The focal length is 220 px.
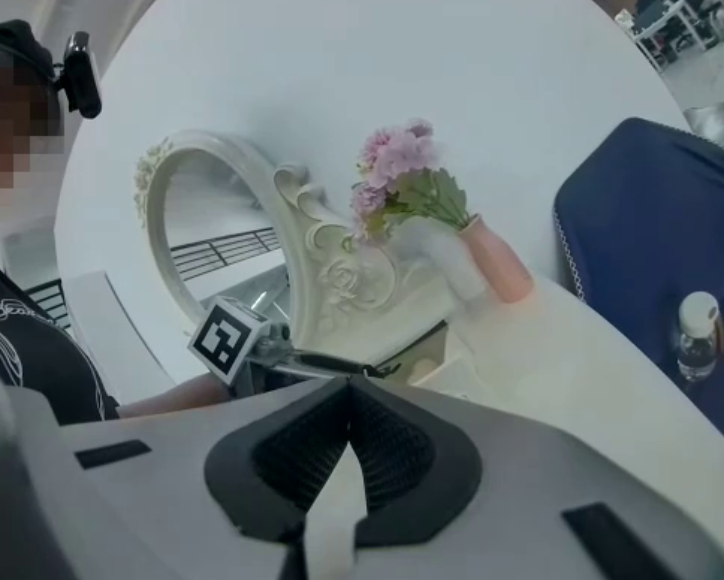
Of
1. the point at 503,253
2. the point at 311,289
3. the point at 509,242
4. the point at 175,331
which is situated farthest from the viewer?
the point at 175,331

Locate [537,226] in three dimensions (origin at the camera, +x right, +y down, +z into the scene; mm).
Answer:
(296, -100, 320)

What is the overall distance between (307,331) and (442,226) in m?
0.33

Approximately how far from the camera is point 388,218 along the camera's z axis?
226mm

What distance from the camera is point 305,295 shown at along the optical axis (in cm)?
42.8

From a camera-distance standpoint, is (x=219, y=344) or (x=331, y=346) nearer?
(x=219, y=344)

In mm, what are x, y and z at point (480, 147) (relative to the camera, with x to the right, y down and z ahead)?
(195, -225, 302)

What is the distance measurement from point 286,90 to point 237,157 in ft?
0.55

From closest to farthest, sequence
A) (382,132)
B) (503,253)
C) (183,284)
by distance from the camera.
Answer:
1. (382,132)
2. (503,253)
3. (183,284)

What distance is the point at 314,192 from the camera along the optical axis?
1.233 feet

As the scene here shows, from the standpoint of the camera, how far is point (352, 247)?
38.1 cm

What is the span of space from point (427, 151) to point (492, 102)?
23.2 centimetres

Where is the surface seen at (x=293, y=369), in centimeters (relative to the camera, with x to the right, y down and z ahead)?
(-6.5, 7.8, 20.9)

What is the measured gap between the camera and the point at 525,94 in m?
0.25

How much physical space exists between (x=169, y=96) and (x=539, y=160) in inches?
35.49

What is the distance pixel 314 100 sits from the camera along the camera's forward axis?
1.089 feet

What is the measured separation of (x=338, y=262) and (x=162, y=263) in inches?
23.99

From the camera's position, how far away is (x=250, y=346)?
0.19 meters

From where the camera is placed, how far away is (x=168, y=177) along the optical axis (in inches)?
18.56

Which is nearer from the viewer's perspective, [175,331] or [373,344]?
[373,344]

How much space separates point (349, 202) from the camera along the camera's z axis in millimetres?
383

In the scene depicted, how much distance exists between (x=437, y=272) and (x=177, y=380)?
1244mm
